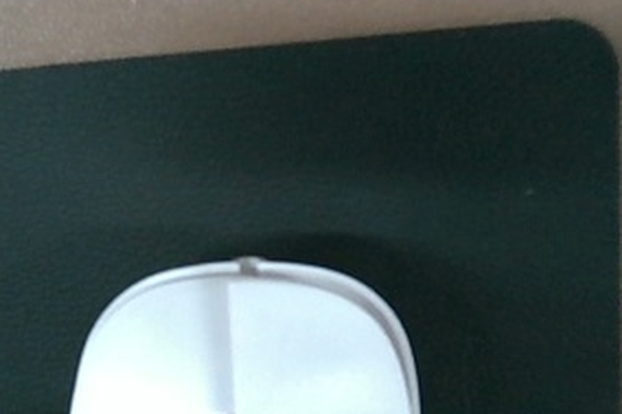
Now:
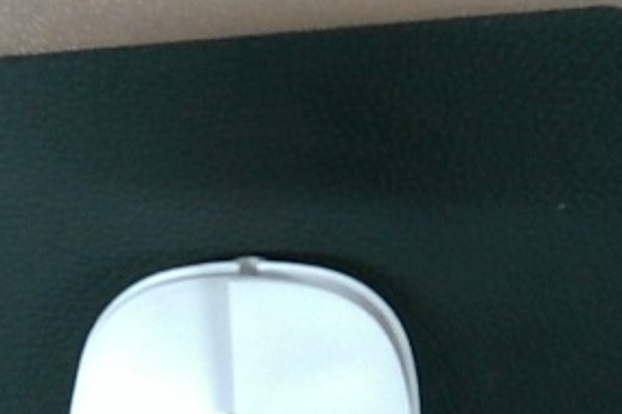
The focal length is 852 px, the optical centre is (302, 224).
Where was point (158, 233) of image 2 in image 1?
[181, 216]
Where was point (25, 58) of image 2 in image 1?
[66, 66]
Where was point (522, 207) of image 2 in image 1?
[494, 192]
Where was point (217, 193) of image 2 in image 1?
[231, 182]
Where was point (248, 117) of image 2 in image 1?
[258, 116]
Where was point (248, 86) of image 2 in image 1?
[257, 89]
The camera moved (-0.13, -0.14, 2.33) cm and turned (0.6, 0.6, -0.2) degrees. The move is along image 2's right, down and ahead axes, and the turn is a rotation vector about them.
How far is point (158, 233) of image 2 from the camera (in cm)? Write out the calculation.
Same point in image 1: (181, 216)
Lens distortion: small
Without the rotation = (181, 216) rotated by (-0.6, -0.6, 0.2) degrees = (172, 224)
Parallax in x = 172 - 158 = 14 px
Pixels from centre = 172 - 302 = -130 px
Depth = (focal length × move right - pixels from centre × move ahead) / parallax = (852 × (-0.13) - (-130) × 2.33) / 14 = (-110.76 - (-302.9)) / 14 = 192.14 / 14 = 13.7 cm
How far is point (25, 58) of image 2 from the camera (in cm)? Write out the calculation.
Same point in image 1: (66, 66)
Lens distortion: small
Without the rotation = (66, 66) rotated by (-0.6, -0.6, 0.2) degrees = (57, 74)
Parallax in x = 57 - 25 = 32 px
Pixels from centre = 57 - 302 = -245 px
Depth = (focal length × move right - pixels from centre × move ahead) / parallax = (852 × (-0.13) - (-245) × 2.33) / 32 = (-110.76 - (-570.85)) / 32 = 460.09 / 32 = 14.4 cm
